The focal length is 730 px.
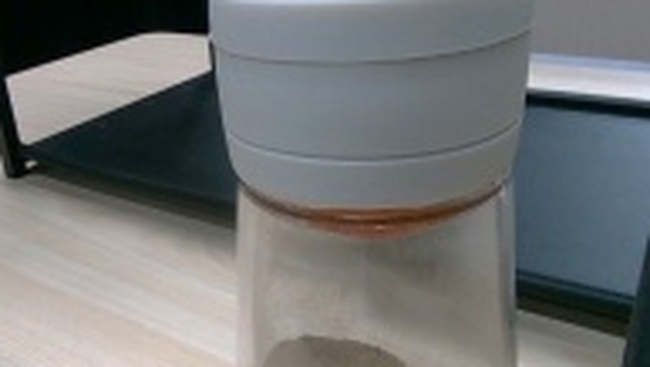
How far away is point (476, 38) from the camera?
118mm

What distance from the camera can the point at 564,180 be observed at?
0.342 meters

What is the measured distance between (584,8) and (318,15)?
67.43 inches

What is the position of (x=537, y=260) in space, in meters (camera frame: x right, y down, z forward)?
(0.074, 0.028, 0.279)

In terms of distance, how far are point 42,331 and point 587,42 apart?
1645 millimetres

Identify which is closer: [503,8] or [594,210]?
[503,8]

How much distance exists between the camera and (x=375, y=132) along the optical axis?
0.393ft

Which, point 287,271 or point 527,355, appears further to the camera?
point 527,355

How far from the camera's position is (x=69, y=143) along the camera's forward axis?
0.402m

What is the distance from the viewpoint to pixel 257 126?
0.411 feet

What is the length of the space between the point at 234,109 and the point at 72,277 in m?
0.196

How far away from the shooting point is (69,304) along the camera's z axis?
0.908 feet

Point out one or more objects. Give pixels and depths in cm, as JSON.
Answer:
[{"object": "white-capped shaker", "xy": [372, 274], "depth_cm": 13.2}]

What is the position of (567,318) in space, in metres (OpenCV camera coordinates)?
(0.081, 0.046, 0.266)

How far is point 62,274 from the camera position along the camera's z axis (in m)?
0.297

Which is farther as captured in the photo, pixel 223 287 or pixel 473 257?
pixel 223 287

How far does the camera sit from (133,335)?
0.848 feet

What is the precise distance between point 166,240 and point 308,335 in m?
0.195
